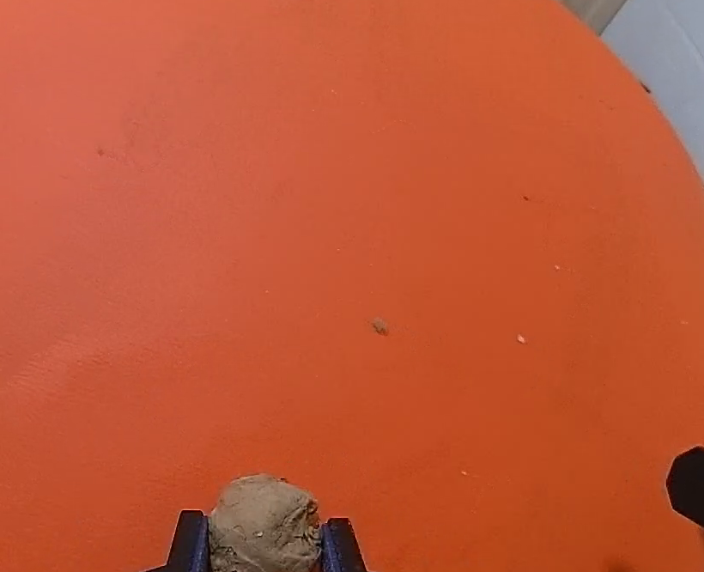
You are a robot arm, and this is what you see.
What depth would a depth sensor at the camera report for the spot at (17, 313) (millimetres)? Format: JSON Answer: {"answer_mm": 144}
how much farther is the spot at (543, 232) compared to the spot at (3, 480)
Give it in millimetres. Format: JSON Answer: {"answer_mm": 119}
closest to cam between the spot at (660, 160) and the spot at (129, 374)? Format: JSON Answer: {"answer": "spot at (129, 374)"}
If I'm looking through this camera, how far away is the spot at (219, 408) (millimetres)? Format: JSON Answer: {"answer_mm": 151}
I need to know: is the spot at (471, 547) over 79mm from the camera? Format: JSON Answer: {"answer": true}
In the actual world, the spot at (3, 480) is how far from the spot at (660, 160) (millimetres)? Format: JSON Answer: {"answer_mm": 407}
